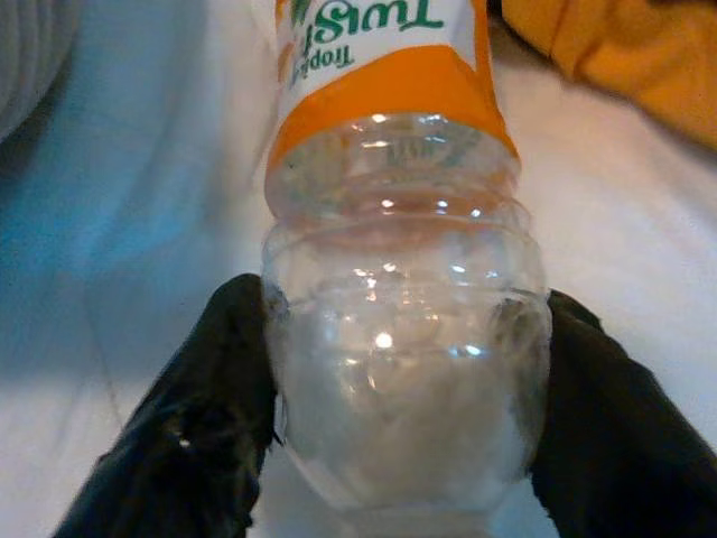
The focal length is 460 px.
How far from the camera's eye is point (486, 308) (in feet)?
0.237

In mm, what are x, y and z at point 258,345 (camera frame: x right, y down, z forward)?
(-17, 13, 76)

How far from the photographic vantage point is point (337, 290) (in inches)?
2.90

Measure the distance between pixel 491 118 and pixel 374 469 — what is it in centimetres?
6.4

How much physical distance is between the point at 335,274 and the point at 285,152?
2.8 centimetres

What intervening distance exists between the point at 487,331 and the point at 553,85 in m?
0.103

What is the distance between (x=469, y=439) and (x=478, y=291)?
0.074 ft

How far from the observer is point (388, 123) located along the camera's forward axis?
3.08 inches

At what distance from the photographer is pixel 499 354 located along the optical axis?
0.232 feet

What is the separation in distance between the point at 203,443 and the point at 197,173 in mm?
88

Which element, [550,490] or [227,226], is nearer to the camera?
[550,490]

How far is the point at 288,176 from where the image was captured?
0.284 ft

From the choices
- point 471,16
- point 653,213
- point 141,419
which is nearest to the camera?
point 141,419

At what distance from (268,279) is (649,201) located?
0.350 ft

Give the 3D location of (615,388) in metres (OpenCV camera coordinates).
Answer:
(0.037, 0.017, 0.065)

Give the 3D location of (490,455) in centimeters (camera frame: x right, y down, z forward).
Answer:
(2.0, 2.9, 7.0)

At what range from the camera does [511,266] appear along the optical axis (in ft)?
0.248

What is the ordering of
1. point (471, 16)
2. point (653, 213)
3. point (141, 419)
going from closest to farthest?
1. point (141, 419)
2. point (471, 16)
3. point (653, 213)

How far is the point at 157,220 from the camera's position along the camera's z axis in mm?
123

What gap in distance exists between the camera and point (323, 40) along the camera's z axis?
0.091m

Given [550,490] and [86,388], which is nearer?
[550,490]

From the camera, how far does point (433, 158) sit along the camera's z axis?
0.078m
